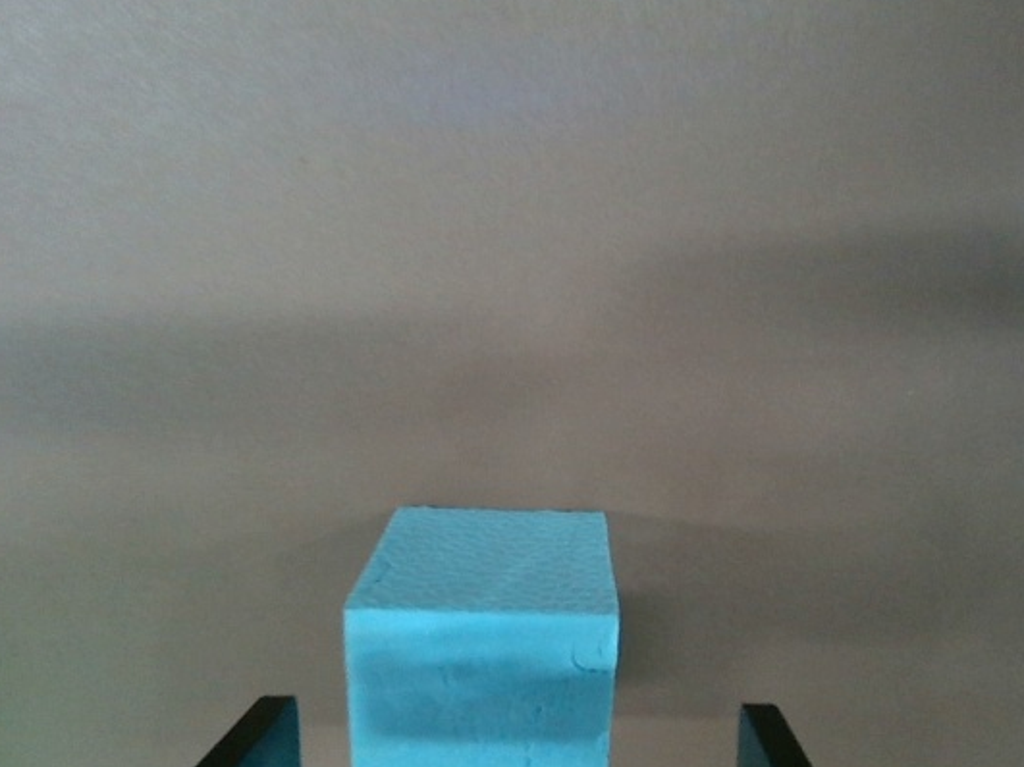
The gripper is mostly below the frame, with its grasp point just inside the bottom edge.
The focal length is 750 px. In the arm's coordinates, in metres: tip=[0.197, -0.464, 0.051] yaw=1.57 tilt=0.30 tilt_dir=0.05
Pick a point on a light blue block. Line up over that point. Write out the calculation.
Light blue block: at (485, 671)
Spot straight below the gripper: (520, 739)
Gap right in the image ≈ -0.007 m
Gap up in the image ≈ 0.018 m
Image right, in the arm's axes = (cos(yaw), sin(yaw)) = (cos(1.57), sin(1.57)) = (0.001, 1.000)
Image up, in the arm's axes = (-sin(yaw), cos(yaw)) = (-1.000, 0.001)
Move = gap right × image right + gap up × image up = -0.007 × (0.001, 1.000) + 0.018 × (-1.000, 0.001) = (-0.018, -0.007) m
Target = tip + move = (0.197, -0.464) + (-0.018, -0.007) = (0.179, -0.471) m
Distance to move = √((-0.018)² + (-0.007)²) = 0.019 m
Lined up to begin with (within 0.02 m)? 0.019 < 0.02, so yes
